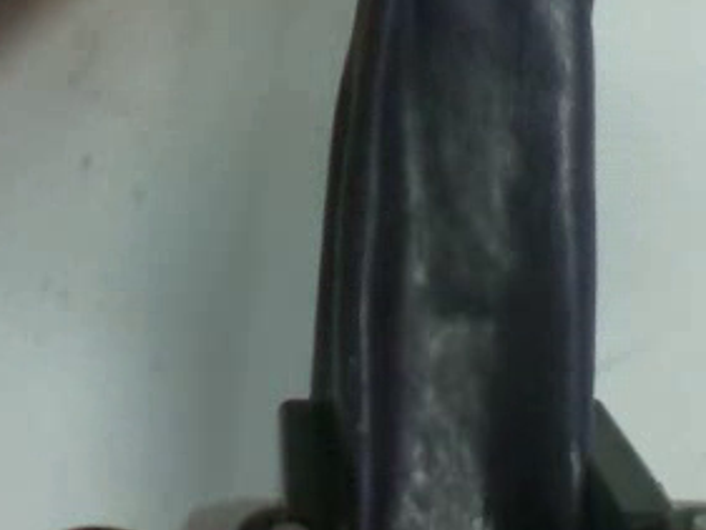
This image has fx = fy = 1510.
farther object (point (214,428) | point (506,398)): point (214,428)
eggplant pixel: (486,162)
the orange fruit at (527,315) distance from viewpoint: no orange fruit in view
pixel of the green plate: no green plate visible
